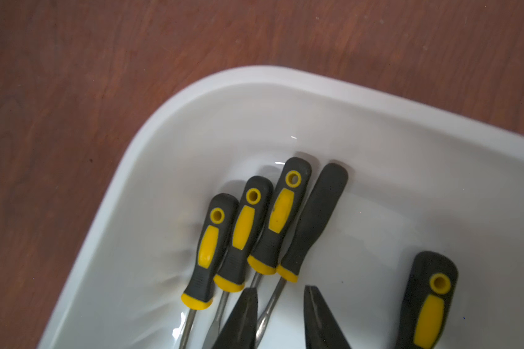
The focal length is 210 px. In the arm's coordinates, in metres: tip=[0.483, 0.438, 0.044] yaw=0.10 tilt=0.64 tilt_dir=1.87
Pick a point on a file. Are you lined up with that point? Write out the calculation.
File: at (317, 218)
Going straight down, the gripper lands at: (292, 287)
Offset right in the picture ≈ 0.015 m
Offset up in the picture ≈ 0.036 m
Picture right, in the arm's axes = (cos(yaw), sin(yaw)) = (cos(0.10), sin(0.10)) = (0.995, 0.100)
Picture up, in the arm's axes = (-sin(yaw), cos(yaw)) = (-0.100, 0.995)
Move = offset right × picture right + offset up × picture up = 0.015 × (0.995, 0.100) + 0.036 × (-0.100, 0.995) = (0.011, 0.037) m
Target = tip + move = (0.483, 0.438) + (0.011, 0.037) = (0.494, 0.475) m
Distance to move = √(0.011² + 0.037²) = 0.039 m
Lined up (within 0.02 m)? 0.039 ≥ 0.02, so no
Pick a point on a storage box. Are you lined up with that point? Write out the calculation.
Storage box: at (194, 96)
Going straight down, the gripper lands at: (292, 287)
Offset right in the picture ≈ -0.024 m
Offset up in the picture ≈ 0.073 m
Picture right, in the arm's axes = (cos(yaw), sin(yaw)) = (cos(0.10), sin(0.10)) = (0.995, 0.100)
Picture up, in the arm's axes = (-sin(yaw), cos(yaw)) = (-0.100, 0.995)
Move = offset right × picture right + offset up × picture up = -0.024 × (0.995, 0.100) + 0.073 × (-0.100, 0.995) = (-0.031, 0.070) m
Target = tip + move = (0.483, 0.438) + (-0.031, 0.070) = (0.452, 0.508) m
Distance to move = √((-0.031)² + 0.070²) = 0.077 m
Lined up (within 0.02 m)? 0.077 ≥ 0.02, so no
